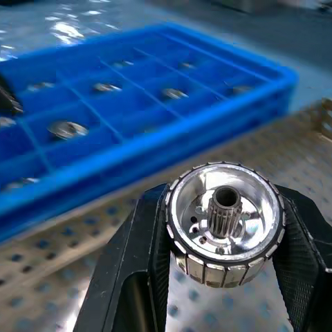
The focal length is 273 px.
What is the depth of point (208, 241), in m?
0.074
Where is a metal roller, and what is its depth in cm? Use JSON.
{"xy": [223, 223], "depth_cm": 7.3}
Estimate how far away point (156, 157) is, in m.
0.194
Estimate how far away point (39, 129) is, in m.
0.241
